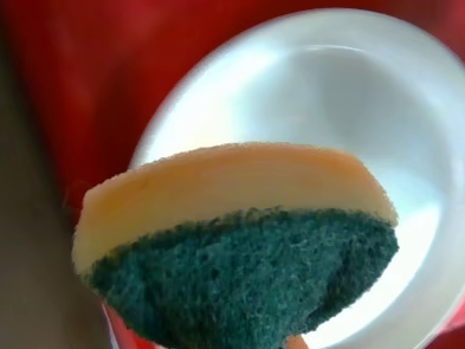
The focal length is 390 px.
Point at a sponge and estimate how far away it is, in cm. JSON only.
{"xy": [238, 256], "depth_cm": 6.4}
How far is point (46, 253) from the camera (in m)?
0.162
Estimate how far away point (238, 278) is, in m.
0.066
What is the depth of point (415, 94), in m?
0.190
